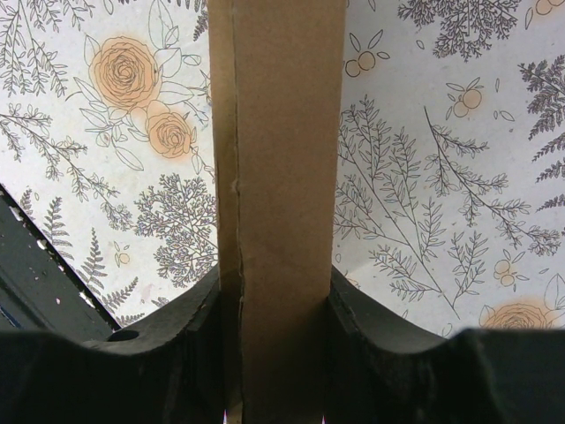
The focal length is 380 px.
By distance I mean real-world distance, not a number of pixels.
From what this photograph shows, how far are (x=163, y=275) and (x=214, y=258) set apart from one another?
0.04m

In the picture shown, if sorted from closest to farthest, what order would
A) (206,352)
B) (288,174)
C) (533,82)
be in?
1. (206,352)
2. (288,174)
3. (533,82)

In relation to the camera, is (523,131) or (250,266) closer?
(250,266)

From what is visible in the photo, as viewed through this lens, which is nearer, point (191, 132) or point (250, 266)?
point (250, 266)

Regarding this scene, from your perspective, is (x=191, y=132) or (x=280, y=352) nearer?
(x=280, y=352)

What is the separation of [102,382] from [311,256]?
0.211 ft

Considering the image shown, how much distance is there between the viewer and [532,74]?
0.20 meters

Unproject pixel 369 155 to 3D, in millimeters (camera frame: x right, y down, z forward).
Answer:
(50, -33, 220)

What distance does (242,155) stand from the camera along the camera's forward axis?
0.09 metres

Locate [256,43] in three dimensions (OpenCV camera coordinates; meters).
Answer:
(-0.005, -0.035, 0.080)

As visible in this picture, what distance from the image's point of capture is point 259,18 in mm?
79

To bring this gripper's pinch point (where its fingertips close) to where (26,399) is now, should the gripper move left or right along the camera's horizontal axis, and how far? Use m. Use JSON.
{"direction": "left", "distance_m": 0.017}

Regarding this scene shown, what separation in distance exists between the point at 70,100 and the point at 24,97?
0.093ft

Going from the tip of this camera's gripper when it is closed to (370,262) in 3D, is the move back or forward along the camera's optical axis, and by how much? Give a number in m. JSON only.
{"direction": "forward", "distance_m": 0.093}

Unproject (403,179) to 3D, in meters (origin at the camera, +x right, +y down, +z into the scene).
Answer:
(0.070, -0.019, 0.224)

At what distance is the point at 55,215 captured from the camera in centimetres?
24.5

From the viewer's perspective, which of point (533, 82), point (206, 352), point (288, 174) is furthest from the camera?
point (533, 82)

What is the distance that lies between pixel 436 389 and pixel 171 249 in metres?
0.23

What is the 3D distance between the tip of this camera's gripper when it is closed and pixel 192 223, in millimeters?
107

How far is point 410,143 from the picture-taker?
217mm

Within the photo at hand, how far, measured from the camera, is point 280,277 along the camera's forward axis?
9.5 cm

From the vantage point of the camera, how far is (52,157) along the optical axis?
23.3 centimetres

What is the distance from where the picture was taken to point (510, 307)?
24.5 centimetres

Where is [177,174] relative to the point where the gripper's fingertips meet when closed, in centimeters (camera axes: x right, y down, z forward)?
(-6.1, -4.3, 8.3)

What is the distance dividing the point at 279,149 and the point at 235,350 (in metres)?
0.05

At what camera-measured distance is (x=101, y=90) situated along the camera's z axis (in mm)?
219
